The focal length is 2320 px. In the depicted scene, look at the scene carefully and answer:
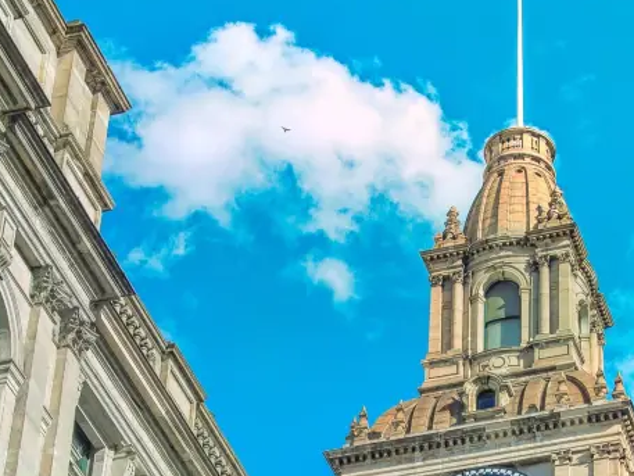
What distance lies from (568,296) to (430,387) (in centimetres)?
458

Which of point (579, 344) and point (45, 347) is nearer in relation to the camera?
point (45, 347)

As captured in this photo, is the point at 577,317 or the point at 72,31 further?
the point at 577,317

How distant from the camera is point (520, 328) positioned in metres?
62.6

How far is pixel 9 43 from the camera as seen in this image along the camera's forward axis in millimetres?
32683

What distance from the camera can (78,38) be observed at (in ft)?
124

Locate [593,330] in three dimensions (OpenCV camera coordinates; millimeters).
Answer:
(7584, 2553, 63812)

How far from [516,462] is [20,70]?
26910 mm

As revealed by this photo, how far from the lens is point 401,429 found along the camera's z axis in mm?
59281

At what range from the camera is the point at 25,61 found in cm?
3359

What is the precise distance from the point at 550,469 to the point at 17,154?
26.4m

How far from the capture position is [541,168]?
2694 inches

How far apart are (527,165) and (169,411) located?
98.5ft

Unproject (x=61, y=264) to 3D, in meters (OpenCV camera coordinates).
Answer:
(-3.86, 0.40, 35.11)

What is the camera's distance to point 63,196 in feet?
113

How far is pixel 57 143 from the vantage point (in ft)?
120

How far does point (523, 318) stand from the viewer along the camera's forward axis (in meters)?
62.6

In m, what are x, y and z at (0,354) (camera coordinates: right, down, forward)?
(-4.50, 1.66, 33.01)

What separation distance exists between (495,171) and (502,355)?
819 cm

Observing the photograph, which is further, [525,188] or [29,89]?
[525,188]

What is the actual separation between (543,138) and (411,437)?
1490 centimetres
